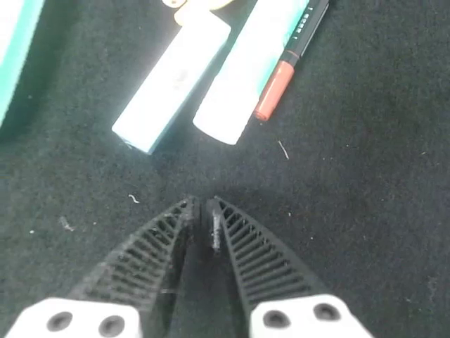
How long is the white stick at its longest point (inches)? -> 2.5
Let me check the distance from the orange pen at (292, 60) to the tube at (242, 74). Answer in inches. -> 1.1
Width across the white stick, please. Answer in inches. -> 0.7
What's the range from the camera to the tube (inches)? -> 5.1
